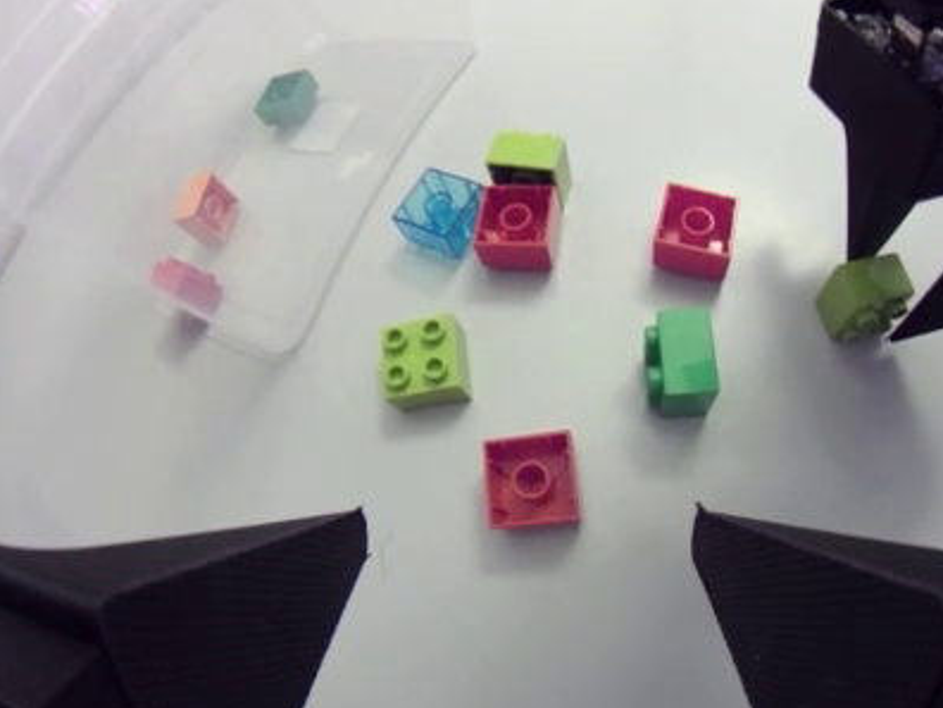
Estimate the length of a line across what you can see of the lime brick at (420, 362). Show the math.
Physical size: about 3.4 cm
Endpoints: (379, 366), (465, 358)
Size in the image = sqrt((465 - 379)^2 + (366 - 358)^2) = 86 px
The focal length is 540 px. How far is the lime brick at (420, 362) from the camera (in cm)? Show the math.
Distance from the camera = focal length * physical size / size in the image = 540 * 3.4 / 86 = 21.3 cm
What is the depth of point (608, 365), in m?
0.216
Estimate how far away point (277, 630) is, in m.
0.068
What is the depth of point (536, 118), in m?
0.265
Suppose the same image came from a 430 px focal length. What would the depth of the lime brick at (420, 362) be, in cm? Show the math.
Distance from the camera = focal length * physical size / size in the image = 430 * 3.4 / 86 = 17.0 cm
